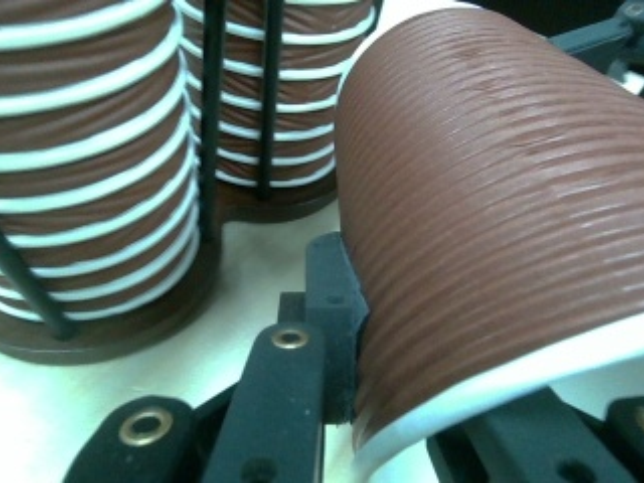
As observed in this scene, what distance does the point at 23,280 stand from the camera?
123mm

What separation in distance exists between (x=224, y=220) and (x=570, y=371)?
0.571ft

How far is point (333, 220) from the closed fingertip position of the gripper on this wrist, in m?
0.114

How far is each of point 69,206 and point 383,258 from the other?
8.8 centimetres

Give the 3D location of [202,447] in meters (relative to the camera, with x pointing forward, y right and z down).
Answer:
(0.062, -0.017, 0.030)

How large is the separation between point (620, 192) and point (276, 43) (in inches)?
4.88

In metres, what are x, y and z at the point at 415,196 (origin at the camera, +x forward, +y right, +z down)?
(0.081, 0.017, -0.008)

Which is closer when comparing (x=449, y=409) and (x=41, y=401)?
(x=449, y=409)

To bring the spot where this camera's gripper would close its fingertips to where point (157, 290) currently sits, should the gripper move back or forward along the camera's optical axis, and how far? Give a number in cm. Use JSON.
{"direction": "forward", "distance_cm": 4.9}

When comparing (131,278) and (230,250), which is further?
(230,250)

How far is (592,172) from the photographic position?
66 millimetres

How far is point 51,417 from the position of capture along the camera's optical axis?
5.69 inches

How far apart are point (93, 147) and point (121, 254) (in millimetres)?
42

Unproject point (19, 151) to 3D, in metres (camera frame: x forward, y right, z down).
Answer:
(0.099, -0.071, -0.021)

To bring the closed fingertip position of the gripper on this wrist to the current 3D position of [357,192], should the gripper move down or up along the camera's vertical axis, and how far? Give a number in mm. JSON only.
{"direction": "up", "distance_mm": 19}

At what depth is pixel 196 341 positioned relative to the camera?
17.1 cm

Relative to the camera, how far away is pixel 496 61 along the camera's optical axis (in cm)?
9.5

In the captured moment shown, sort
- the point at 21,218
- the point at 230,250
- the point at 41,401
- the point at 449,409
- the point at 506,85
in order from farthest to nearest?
the point at 230,250 → the point at 41,401 → the point at 21,218 → the point at 506,85 → the point at 449,409

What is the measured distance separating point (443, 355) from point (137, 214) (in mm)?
104

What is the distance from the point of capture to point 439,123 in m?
0.088

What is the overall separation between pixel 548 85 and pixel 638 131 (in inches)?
0.77

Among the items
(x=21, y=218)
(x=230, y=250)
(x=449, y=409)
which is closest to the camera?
(x=449, y=409)

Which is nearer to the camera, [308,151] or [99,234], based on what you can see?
[99,234]

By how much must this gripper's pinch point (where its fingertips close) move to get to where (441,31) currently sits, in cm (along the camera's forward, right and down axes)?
(0.3, 2.5, -6.3)

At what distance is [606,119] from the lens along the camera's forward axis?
7.5cm

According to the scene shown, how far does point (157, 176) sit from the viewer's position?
13.3cm

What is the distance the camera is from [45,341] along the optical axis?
15.0cm
